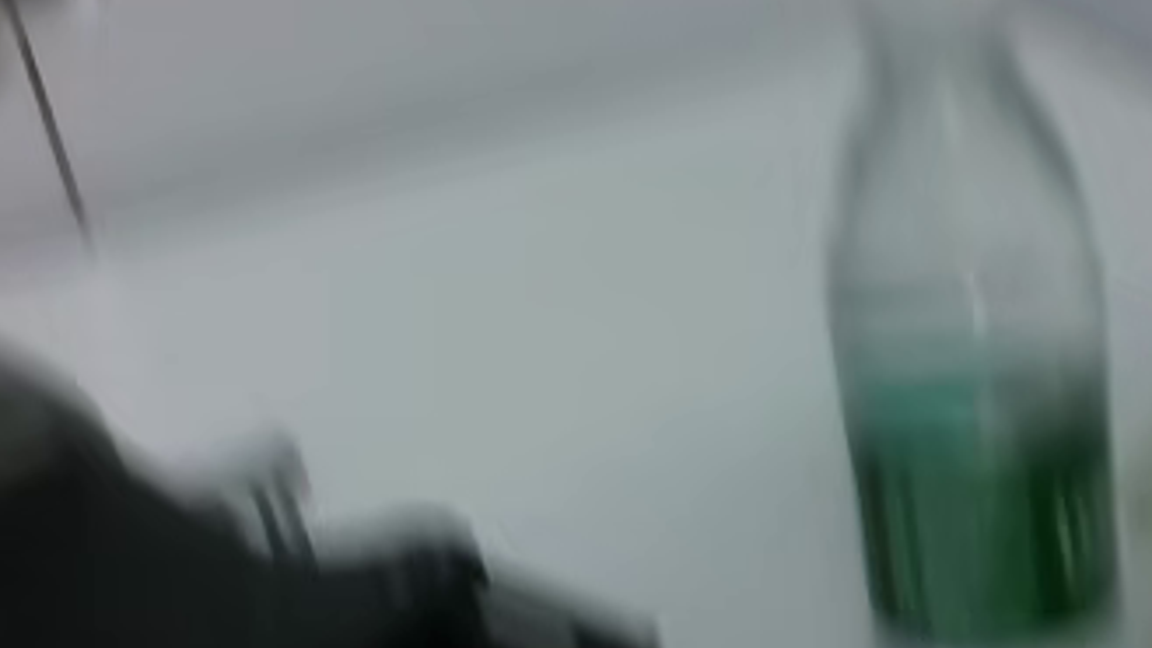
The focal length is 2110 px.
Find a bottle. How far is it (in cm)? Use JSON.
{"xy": [964, 264], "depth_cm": 42.3}
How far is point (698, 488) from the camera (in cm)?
60.5
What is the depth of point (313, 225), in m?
0.809
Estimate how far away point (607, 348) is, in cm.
68.9
